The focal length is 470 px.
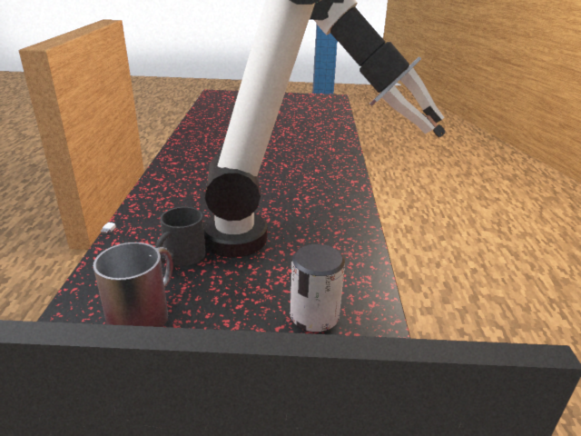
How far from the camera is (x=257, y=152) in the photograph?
767 millimetres

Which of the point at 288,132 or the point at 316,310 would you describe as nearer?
the point at 316,310

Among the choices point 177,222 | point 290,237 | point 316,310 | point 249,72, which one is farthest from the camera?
point 290,237

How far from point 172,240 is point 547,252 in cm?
220.6

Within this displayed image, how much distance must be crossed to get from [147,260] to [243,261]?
0.190 meters

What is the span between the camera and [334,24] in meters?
0.766

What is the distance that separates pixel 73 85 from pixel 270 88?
1.655 metres

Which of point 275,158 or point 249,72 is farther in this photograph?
point 275,158

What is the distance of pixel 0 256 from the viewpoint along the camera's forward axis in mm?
2220

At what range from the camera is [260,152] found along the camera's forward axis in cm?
77.1

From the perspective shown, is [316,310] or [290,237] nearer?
[316,310]

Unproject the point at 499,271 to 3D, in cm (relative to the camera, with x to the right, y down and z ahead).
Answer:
(100.0, 25.4, 223.1)

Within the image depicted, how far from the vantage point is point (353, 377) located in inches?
11.81

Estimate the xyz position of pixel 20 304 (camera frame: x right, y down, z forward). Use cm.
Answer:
(-112.0, 35.9, 193.5)

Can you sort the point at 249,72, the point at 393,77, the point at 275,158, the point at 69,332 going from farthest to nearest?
the point at 275,158
the point at 393,77
the point at 249,72
the point at 69,332

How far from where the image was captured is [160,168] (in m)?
1.151

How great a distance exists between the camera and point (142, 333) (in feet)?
1.000

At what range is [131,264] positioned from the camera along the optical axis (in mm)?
692

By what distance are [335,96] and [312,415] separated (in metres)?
1.541

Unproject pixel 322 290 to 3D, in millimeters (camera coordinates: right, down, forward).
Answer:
(44, 98, 636)

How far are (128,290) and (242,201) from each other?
0.823ft

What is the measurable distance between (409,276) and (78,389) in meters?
1.993

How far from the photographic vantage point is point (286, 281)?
2.563ft
